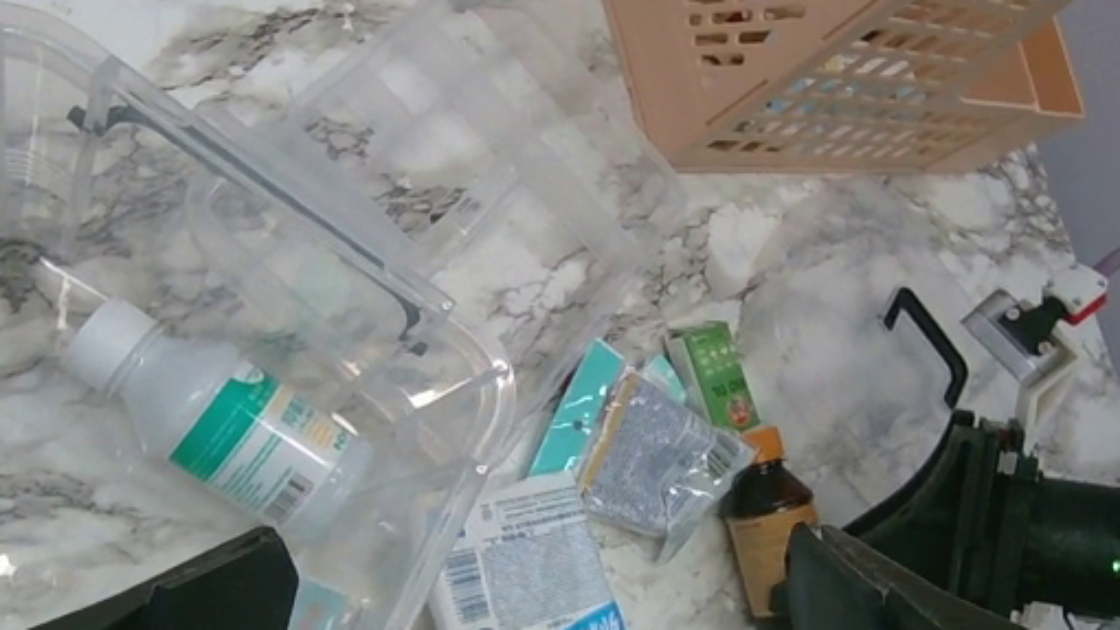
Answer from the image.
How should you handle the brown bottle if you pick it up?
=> I should grip it gently around its body and keep it upright, in case it's glass or holds liquid.
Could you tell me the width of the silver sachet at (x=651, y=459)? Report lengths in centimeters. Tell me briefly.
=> Probably around 6.5 centimetres.
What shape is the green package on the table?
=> It is a small rectangular box.
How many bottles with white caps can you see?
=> I can see one bottle with a white cap.
